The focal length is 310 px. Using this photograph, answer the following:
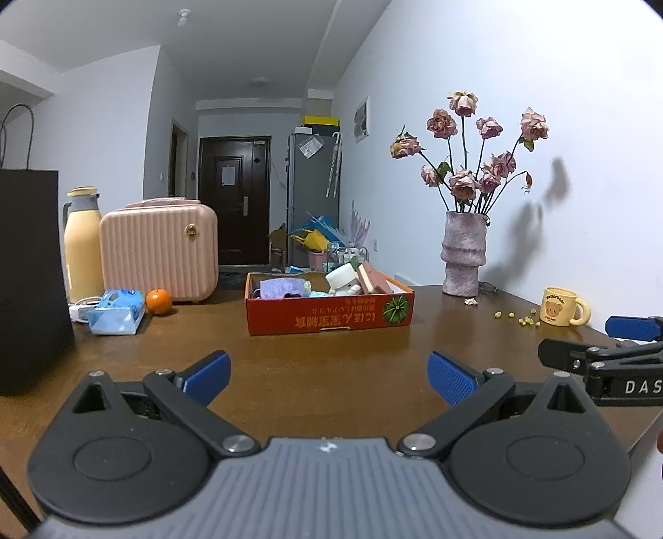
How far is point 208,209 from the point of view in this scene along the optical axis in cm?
69.8

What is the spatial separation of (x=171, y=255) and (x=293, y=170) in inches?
107.34

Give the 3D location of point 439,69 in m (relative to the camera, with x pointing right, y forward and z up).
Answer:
(0.525, 1.183, 0.997)

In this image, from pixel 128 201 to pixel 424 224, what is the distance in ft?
8.51

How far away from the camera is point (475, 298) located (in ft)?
2.72

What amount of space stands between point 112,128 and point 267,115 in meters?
2.80

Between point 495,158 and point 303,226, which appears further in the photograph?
point 303,226

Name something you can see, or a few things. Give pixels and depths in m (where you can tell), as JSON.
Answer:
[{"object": "shallow red cardboard box", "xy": [330, 317], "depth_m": 0.577}, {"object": "blue tissue pack", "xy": [116, 313], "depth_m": 0.487}, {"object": "black paper bag", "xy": [29, 274]}, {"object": "white sponge block", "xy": [342, 277], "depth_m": 0.636}, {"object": "cream flask", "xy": [83, 245], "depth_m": 0.613}, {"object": "pink sponge", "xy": [373, 278], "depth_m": 0.634}]

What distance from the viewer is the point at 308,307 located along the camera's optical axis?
1.841 ft

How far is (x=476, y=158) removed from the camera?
1034 millimetres

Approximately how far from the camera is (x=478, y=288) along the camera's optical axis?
35.54 inches

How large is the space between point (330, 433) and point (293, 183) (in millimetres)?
3141

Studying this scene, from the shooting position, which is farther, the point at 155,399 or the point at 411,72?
the point at 411,72

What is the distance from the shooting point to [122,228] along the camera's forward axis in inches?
24.35

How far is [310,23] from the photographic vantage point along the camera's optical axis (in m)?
2.13

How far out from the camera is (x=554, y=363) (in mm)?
152

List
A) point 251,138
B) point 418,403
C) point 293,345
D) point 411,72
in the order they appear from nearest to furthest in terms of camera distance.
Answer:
1. point 418,403
2. point 293,345
3. point 411,72
4. point 251,138

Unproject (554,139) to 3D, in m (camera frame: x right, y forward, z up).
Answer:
(0.637, 0.644, 0.392)
